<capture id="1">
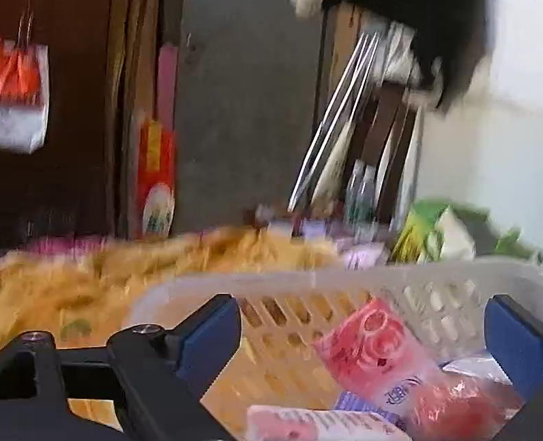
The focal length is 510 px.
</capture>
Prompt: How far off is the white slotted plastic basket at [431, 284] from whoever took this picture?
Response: approx. 0.34 m

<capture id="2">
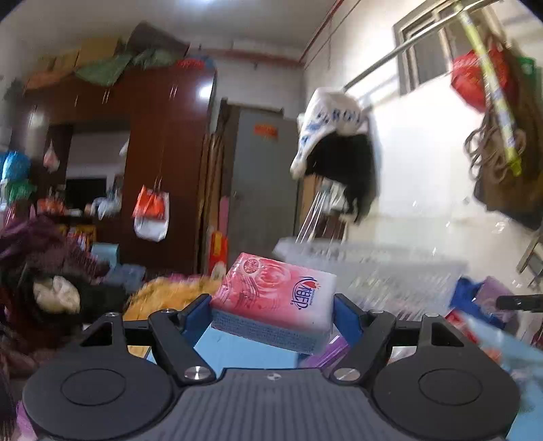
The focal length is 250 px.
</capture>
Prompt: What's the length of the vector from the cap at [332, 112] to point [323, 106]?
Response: approx. 0.08 m

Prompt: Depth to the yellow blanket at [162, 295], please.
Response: approx. 1.06 m

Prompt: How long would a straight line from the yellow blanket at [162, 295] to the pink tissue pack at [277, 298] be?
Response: approx. 1.07 m

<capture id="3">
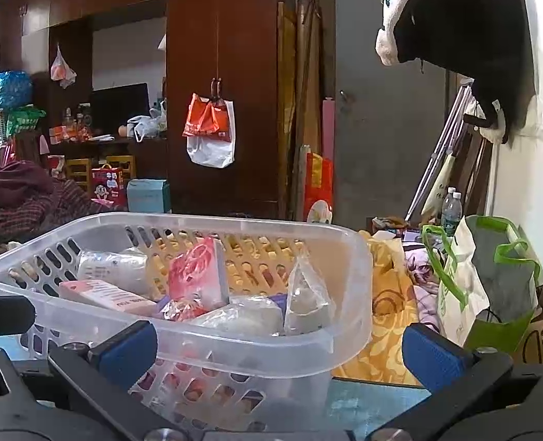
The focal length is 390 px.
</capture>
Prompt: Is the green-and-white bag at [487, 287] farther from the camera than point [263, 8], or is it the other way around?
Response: point [263, 8]

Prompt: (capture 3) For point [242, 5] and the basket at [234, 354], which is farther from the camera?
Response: point [242, 5]

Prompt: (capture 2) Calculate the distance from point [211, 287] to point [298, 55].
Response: approx. 3.08 m

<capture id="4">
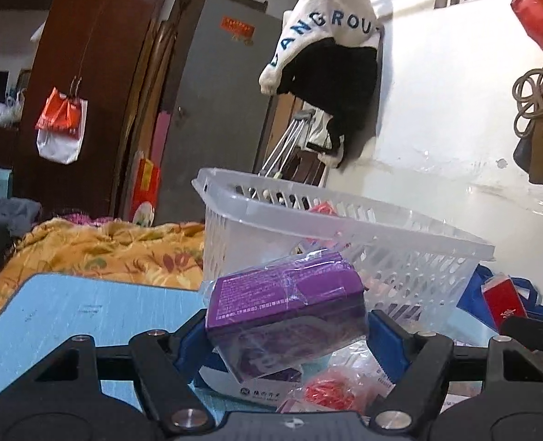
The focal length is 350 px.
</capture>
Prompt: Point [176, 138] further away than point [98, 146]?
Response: yes

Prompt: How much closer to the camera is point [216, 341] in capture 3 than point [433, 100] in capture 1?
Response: 1.19 m

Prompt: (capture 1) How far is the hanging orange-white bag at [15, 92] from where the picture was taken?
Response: approx. 1.99 m

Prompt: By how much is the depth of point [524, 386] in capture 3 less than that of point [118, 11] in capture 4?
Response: 1.80 m

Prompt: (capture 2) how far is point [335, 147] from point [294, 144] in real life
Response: approx. 1.53 m

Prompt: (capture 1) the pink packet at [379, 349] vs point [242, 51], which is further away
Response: point [242, 51]

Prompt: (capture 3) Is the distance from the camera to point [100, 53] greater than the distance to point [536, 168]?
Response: yes

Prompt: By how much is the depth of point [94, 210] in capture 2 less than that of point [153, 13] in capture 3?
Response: 0.50 m

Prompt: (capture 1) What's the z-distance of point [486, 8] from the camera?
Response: approx. 1.18 m

